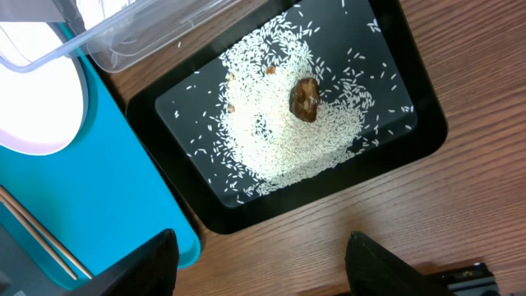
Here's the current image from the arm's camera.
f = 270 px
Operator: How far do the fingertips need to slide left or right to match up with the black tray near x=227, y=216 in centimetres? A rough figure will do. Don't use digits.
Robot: four centimetres to the left
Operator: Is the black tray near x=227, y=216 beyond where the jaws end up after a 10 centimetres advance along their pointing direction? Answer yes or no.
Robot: yes
